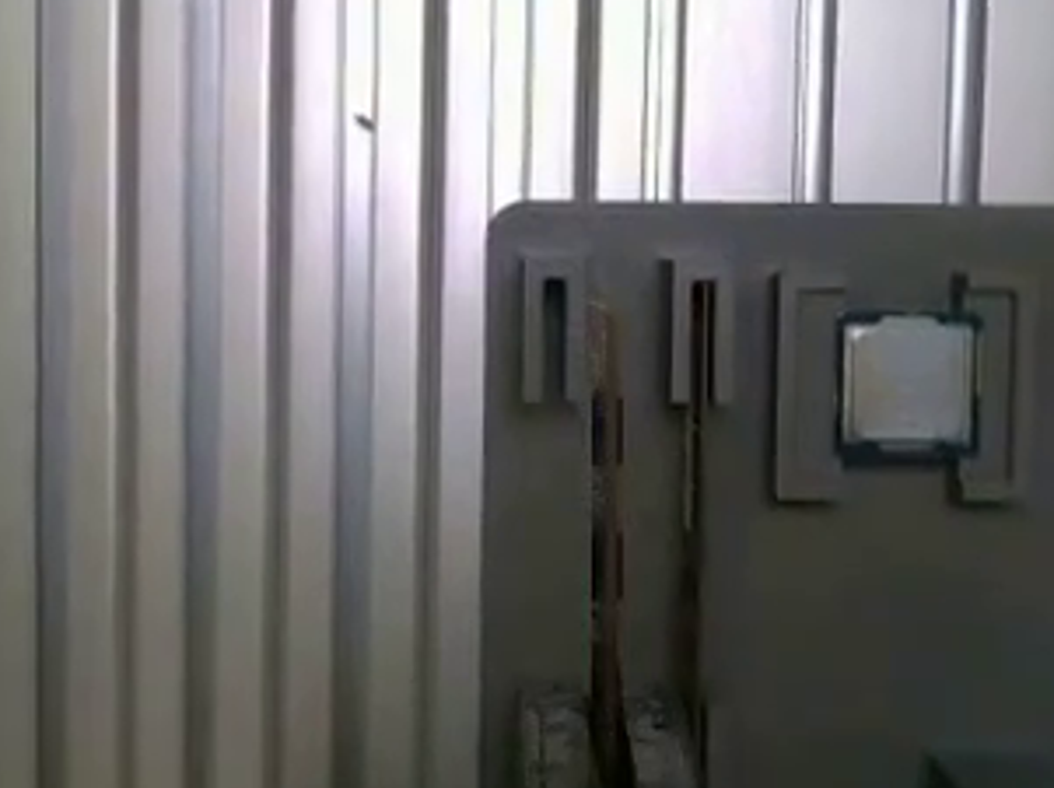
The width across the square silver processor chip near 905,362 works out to 33 millimetres.
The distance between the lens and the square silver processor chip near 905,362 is 342 millimetres.
